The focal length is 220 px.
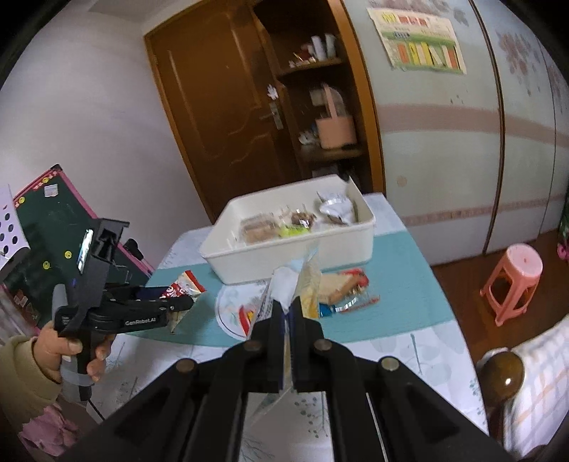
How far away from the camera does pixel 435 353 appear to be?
0.201 metres

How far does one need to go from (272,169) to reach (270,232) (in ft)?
3.785

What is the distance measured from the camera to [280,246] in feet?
1.148

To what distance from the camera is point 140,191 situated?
1.073m

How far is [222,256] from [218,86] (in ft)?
4.655

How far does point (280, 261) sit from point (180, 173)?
4.809 feet

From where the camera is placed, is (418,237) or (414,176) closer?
(414,176)

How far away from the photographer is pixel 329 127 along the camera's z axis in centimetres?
87.5

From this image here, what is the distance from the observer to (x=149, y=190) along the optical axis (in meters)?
1.151

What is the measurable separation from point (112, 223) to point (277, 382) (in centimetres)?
18.4

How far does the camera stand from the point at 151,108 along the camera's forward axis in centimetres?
111.0

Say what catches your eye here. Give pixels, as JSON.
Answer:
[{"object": "clear printed plastic bag", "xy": [285, 288]}, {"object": "pink stool", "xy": [514, 281]}, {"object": "red-striped clear packet", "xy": [350, 304]}]

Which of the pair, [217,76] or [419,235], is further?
[217,76]

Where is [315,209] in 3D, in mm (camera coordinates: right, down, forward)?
(81, -92, 563)

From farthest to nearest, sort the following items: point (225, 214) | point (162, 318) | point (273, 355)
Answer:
1. point (225, 214)
2. point (162, 318)
3. point (273, 355)

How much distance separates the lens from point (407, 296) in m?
0.287

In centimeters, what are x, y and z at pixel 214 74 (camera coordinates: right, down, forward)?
(-48.9, -117.8, 110.6)

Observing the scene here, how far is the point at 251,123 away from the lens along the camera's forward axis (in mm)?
1321
